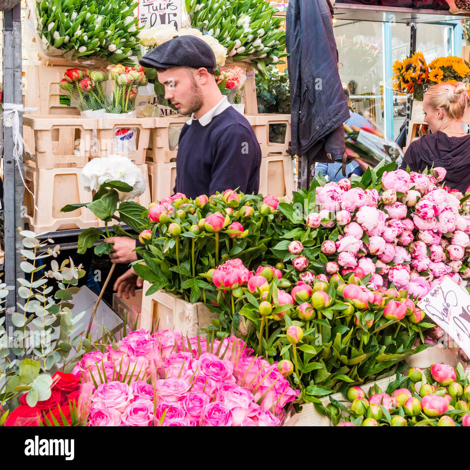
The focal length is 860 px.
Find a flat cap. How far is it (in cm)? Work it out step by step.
Location: (181, 54)
Edge pixels: (140, 59), (214, 53)
Apparent size = sqrt((214 - 140)^2 + (59 - 53)^2) = 74 px
True size: about 24.7 cm
Distance = focal length * true size / apparent size = 860 * 24.7 / 74 = 287.1 cm
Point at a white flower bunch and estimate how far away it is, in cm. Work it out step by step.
Location: (172, 32)
Edge pixels: (140, 31), (226, 50)
Apparent size = sqrt((226 - 140)^2 + (50 - 31)^2) = 88 px
True size: about 33.9 cm
Distance = focal length * true size / apparent size = 860 * 33.9 / 88 = 331.3 cm
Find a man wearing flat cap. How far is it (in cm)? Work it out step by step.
Location: (201, 135)
Edge pixels: (140, 287), (208, 45)
Apparent size = sqrt((208 - 140)^2 + (287 - 45)^2) = 251 px
True size: about 85.4 cm
Distance = focal length * true size / apparent size = 860 * 85.4 / 251 = 292.6 cm
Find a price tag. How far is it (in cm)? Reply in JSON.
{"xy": [465, 325], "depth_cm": 201.9}
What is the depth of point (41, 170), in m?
3.113
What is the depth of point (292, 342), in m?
1.909
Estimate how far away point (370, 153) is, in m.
4.184
